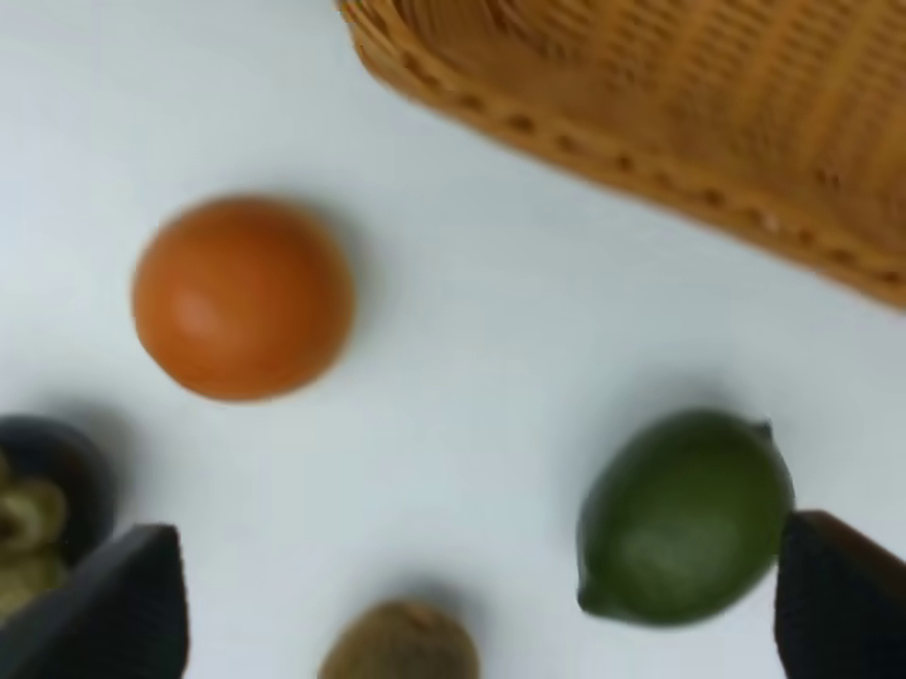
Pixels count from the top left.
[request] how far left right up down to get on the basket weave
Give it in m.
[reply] 0.090 m right and 0.037 m up.
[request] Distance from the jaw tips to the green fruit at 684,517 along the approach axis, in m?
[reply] 0.108 m.
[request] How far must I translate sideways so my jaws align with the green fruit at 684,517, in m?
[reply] 0.061 m right.
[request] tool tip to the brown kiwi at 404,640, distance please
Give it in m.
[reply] 0.163 m.
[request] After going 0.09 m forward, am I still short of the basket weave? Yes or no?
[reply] Yes.
